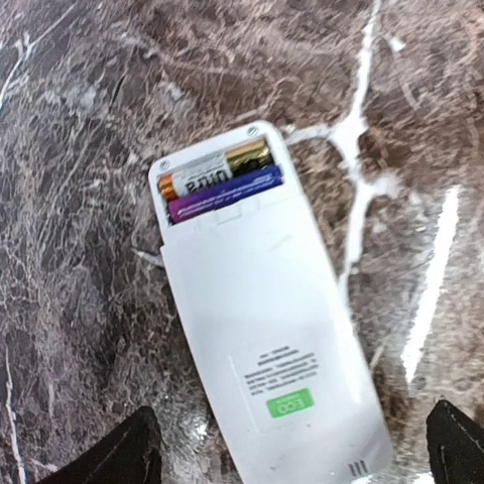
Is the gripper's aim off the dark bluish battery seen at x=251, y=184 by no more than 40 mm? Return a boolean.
false

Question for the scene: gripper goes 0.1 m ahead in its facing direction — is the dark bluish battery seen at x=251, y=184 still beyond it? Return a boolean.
false

